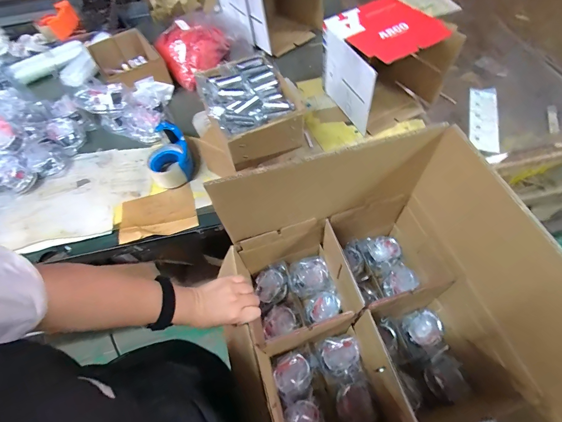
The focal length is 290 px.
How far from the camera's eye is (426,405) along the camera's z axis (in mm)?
525

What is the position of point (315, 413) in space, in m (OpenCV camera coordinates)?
(0.062, 0.359, 0.514)

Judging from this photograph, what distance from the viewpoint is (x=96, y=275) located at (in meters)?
0.344

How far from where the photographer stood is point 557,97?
73.2 cm

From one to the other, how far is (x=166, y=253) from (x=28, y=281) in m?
0.542

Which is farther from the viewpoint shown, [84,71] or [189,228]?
[84,71]

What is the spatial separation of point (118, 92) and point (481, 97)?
875 millimetres

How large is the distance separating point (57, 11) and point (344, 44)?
1032 mm

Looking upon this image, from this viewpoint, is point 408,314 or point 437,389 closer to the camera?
point 437,389

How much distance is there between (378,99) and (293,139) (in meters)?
0.302

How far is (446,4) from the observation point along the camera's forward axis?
0.918 meters

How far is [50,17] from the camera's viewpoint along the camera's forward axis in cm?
97.0

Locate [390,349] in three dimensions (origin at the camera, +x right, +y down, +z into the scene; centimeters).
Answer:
(21.5, 27.2, 56.9)

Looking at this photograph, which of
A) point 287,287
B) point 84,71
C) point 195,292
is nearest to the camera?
point 195,292

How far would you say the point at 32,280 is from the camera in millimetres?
276

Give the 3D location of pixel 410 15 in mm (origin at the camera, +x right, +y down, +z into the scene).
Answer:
(274, -415, 613)

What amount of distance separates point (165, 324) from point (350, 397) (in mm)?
364

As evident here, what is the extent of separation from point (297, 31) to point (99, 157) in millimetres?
666

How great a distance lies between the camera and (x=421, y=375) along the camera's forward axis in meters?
0.553

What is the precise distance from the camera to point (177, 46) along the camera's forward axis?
76.8 cm

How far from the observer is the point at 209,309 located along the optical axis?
0.440 metres

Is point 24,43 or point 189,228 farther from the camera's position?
point 24,43

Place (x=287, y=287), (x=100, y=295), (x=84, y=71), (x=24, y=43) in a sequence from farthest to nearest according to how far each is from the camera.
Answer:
(x=24, y=43)
(x=84, y=71)
(x=287, y=287)
(x=100, y=295)
